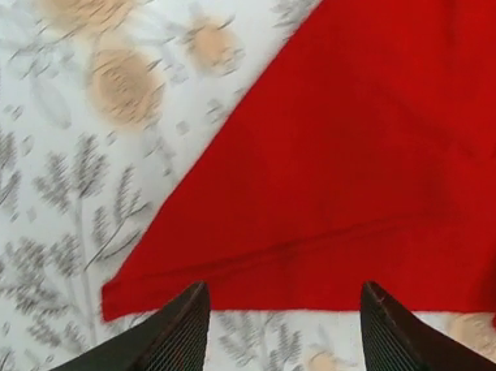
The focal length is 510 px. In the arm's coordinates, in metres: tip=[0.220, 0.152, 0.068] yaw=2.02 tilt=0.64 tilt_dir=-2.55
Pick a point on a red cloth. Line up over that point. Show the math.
Red cloth: pixel (474, 133)
Going straight down, the gripper lands at: (299, 242)
Error right in the picture ≈ 0.063 m
Error up in the picture ≈ 0.043 m
Picture right, in the arm's axes = (cos(yaw), sin(yaw)) = (cos(2.02), sin(2.02)) = (-0.434, 0.901)
Picture up, in the arm's axes = (-sin(yaw), cos(yaw)) = (-0.901, -0.434)
Move = error right × picture right + error up × picture up = 0.063 × (-0.434, 0.901) + 0.043 × (-0.901, -0.434) = (-0.066, 0.038) m
Target = tip + move = (0.220, 0.152) + (-0.066, 0.038) = (0.154, 0.190) m
Distance to move = √((-0.066)² + 0.038²) = 0.076 m
Lined up before moving (within 0.02 m)? 0.076 ≥ 0.02, so no
